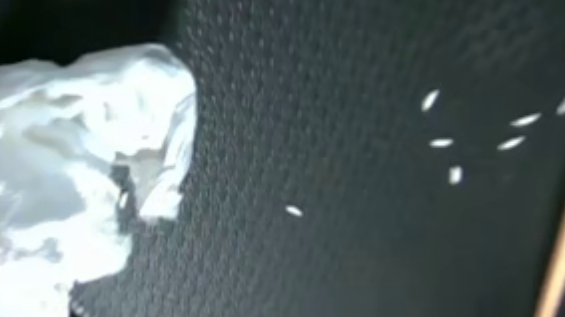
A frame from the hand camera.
What depth does the camera see point (328, 296) at?
=> 244 millimeters
Estimate depth: point (248, 166).
=> 204 millimeters
Which is the more distant of point (444, 226) and point (238, 108)?
=> point (444, 226)
What distance separates point (80, 42) from the camera?
=> 164 millimeters
What's the z-distance of point (132, 172) from the camera?
=> 157 millimeters
Compute the depth of point (124, 112) in camera coordinates.
=> 148 millimeters
